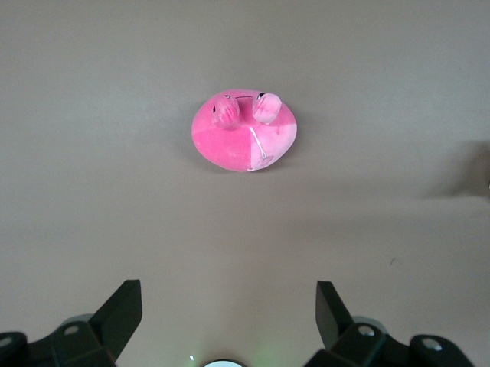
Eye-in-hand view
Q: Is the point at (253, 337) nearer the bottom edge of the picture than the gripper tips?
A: Yes.
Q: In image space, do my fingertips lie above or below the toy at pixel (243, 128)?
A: Below.
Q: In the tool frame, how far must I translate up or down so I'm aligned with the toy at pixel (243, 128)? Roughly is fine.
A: Up 13 centimeters.
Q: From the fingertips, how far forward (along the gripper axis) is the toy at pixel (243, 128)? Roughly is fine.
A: Approximately 32 centimeters.
